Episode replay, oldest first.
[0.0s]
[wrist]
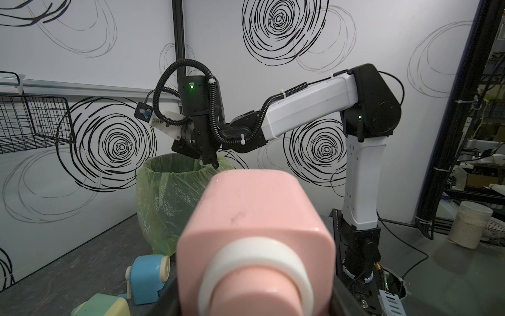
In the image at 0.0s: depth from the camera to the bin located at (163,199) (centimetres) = 39
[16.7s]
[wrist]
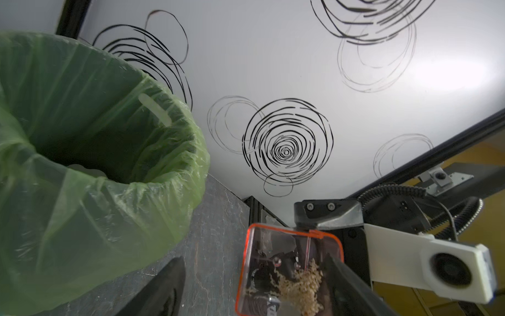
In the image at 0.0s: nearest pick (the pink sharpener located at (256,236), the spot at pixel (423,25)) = pink sharpener located at (256,236)
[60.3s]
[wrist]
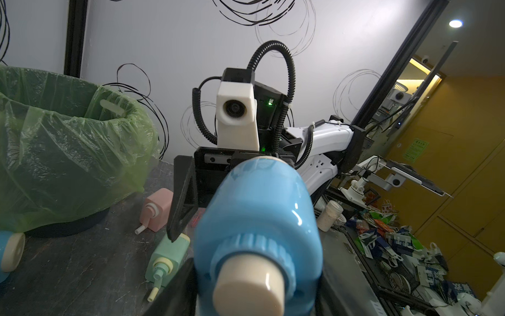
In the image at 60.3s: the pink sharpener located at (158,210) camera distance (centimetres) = 43
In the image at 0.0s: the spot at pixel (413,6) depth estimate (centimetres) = 55
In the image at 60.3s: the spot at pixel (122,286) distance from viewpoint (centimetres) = 34
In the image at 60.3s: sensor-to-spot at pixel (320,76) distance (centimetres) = 68
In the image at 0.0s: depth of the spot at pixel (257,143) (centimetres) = 33
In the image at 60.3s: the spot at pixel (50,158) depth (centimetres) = 25
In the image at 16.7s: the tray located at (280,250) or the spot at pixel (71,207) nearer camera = tray located at (280,250)
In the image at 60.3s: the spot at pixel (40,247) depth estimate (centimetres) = 33
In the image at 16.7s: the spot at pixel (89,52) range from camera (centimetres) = 23
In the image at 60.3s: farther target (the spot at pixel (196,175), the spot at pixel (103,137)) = spot at pixel (103,137)
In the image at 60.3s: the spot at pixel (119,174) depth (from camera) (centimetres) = 31
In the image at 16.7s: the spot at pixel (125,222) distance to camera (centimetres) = 16
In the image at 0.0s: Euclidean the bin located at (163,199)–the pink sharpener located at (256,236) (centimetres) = 38
